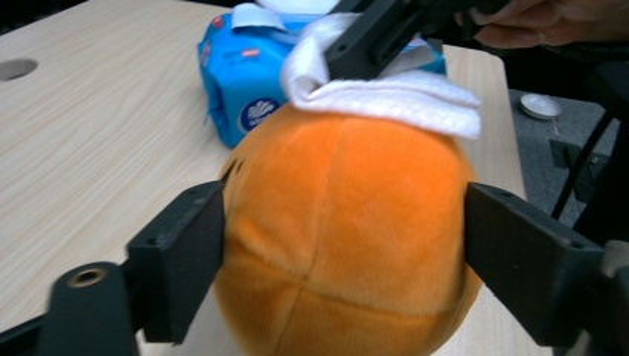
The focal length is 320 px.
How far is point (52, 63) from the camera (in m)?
0.356
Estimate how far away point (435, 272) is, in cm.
9.3
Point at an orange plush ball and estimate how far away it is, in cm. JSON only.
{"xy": [347, 279], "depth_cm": 8.0}
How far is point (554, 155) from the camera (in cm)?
126.8
